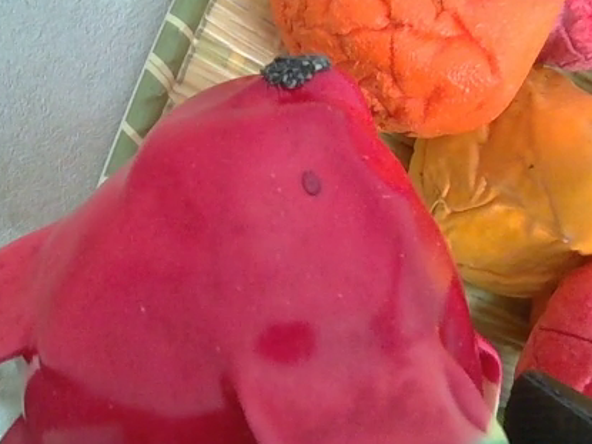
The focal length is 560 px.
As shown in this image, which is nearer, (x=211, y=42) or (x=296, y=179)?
(x=296, y=179)

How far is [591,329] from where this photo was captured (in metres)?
0.138

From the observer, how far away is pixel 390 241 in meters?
0.072

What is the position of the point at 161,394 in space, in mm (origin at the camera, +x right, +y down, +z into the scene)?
(-16, 21, 66)

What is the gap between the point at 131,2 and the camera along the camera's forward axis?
0.481 ft

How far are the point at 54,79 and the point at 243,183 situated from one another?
9.7cm

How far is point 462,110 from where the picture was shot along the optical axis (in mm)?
128

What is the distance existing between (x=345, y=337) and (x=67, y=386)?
0.036 m

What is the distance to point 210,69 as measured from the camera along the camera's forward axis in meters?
0.152

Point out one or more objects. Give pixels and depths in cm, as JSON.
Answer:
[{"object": "dragon fruit", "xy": [256, 300], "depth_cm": 6.6}]

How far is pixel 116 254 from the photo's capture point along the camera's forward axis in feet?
0.230

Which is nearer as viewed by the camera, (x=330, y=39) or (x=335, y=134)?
(x=335, y=134)

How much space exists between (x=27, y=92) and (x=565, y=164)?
0.133 metres

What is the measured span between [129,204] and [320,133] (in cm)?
2.7

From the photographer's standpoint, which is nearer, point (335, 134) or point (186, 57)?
point (335, 134)

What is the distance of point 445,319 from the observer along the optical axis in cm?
7.3

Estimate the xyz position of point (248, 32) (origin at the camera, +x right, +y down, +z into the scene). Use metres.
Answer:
(-0.013, -0.054, 0.156)

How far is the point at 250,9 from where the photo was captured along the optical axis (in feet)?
0.507
